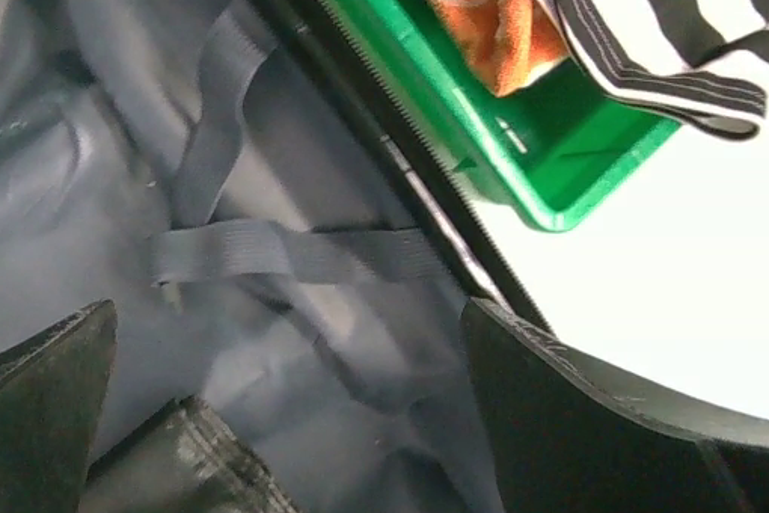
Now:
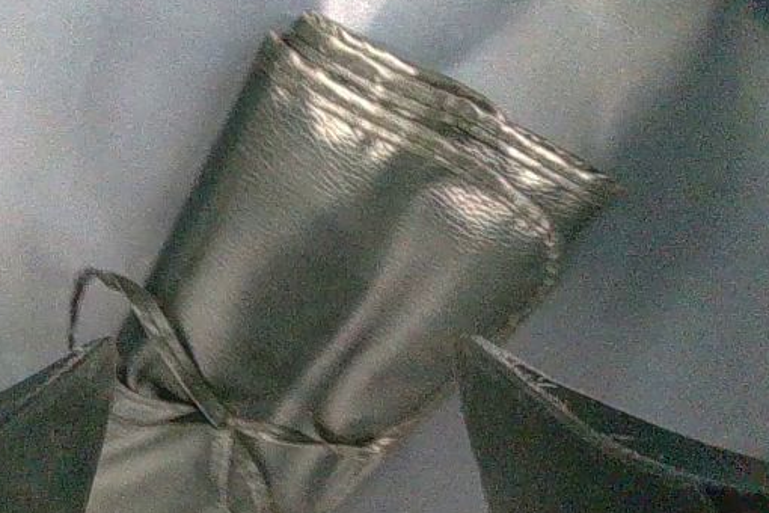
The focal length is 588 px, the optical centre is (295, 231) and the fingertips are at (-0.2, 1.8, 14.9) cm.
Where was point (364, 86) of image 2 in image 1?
[208, 437]
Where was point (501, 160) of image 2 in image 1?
[264, 503]
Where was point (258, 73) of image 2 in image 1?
[162, 414]
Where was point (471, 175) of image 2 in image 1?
[246, 505]
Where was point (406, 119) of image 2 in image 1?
[222, 461]
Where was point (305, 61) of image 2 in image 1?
[187, 416]
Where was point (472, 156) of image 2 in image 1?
[250, 494]
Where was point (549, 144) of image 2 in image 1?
[293, 503]
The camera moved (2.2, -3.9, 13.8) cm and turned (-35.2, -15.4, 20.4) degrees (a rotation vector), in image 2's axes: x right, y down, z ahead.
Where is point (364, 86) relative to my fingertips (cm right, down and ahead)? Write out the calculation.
Match in image 1: (208, 437)
Lens distortion: too large to triangulate
Depth ≈ 14.7 cm
Right of the camera = (x - centre x) · depth / focal length = (364 - 295) · 14.7 / 588 = 1.7 cm
Down from the camera = (y - centre y) · depth / focal length = (86 - 231) · 14.7 / 588 = -3.6 cm
From the fingertips = (right, down, depth) - fingertips = (1.7, -3.6, 14.7) - (-0.2, 1.8, 14.9) = (1.9, -5.4, -0.2) cm
Is that point where the fingertips would close? no
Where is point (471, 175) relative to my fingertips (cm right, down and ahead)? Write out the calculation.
Match in image 1: (246, 505)
Lens distortion: too large to triangulate
Depth ≈ 15.4 cm
Right of the camera = (x - centre x) · depth / focal length = (471 - 295) · 15.4 / 588 = 4.6 cm
Down from the camera = (y - centre y) · depth / focal length = (175 - 231) · 15.4 / 588 = -1.5 cm
From the fingertips = (right, down, depth) - fingertips = (4.6, -1.5, 15.4) - (-0.2, 1.8, 14.9) = (4.8, -3.3, 0.5) cm
Is that point where the fingertips would close? no
